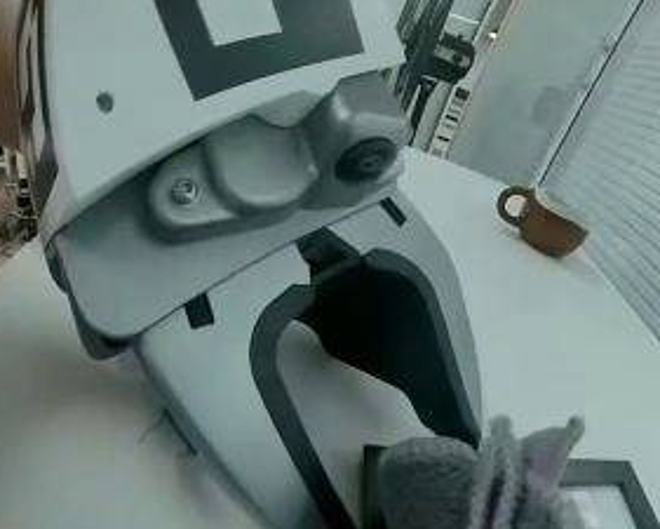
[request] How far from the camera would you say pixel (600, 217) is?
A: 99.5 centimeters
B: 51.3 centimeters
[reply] B
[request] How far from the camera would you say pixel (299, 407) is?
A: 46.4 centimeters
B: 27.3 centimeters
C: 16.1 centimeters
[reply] C
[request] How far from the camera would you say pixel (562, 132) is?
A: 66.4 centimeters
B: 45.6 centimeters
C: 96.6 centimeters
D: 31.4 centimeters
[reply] A
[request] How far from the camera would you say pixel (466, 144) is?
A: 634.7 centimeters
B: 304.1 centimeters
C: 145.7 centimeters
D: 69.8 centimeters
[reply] C
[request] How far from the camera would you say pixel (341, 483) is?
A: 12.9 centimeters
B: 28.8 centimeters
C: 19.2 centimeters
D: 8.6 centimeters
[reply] A
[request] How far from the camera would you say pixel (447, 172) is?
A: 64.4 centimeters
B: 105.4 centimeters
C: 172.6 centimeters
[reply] A
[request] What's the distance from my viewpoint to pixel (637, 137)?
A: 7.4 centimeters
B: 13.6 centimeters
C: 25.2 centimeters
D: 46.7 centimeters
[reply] D
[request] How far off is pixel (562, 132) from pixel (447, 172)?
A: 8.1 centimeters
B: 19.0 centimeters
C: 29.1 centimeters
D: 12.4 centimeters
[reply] C
